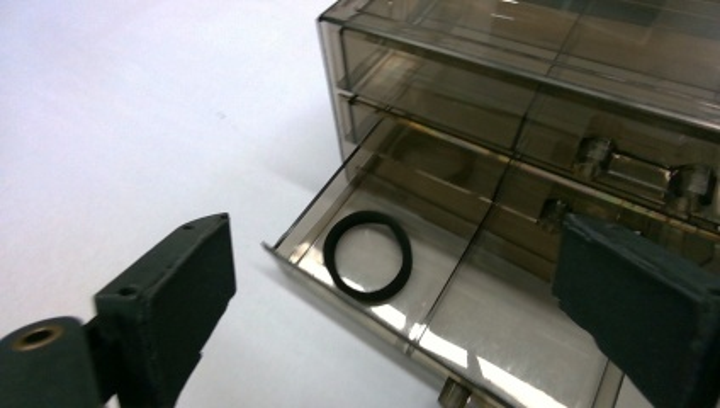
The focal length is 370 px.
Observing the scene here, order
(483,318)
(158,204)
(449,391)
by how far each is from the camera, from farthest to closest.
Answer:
(158,204) → (483,318) → (449,391)

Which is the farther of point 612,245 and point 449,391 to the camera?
point 449,391

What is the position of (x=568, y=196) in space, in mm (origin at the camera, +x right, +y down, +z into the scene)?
(76, -3, 134)

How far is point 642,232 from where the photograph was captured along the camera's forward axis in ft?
0.419

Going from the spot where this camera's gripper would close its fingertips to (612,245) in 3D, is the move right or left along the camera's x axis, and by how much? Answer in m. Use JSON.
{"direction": "right", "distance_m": 0.043}

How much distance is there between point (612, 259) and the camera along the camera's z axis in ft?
0.244

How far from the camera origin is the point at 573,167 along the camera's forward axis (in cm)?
11.4

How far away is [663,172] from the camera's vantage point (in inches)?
4.15

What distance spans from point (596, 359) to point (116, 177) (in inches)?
11.45

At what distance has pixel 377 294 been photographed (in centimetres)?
17.8

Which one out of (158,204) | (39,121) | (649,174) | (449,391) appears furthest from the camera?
(39,121)

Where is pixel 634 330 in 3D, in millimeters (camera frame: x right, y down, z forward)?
(53, 24, 70)

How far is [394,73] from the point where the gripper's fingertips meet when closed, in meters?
0.063

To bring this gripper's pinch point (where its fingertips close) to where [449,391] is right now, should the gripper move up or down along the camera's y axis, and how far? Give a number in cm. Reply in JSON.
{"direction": "down", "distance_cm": 6.5}

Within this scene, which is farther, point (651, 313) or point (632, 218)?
point (632, 218)

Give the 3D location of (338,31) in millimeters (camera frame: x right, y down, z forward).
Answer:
(-8, -65, 138)

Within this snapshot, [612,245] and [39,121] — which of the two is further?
[39,121]

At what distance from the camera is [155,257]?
7.1 cm

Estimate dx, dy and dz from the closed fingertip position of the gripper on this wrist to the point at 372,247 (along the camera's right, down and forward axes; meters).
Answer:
(-0.002, 0.017, 0.085)

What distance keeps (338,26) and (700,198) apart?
0.407 feet

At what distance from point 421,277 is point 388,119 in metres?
0.080

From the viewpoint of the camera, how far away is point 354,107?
16.8cm

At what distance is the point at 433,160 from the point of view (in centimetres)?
16.5

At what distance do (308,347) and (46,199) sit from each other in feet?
0.671

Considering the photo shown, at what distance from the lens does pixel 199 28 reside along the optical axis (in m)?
0.340

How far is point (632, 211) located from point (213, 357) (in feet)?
0.597

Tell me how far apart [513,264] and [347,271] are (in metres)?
0.084
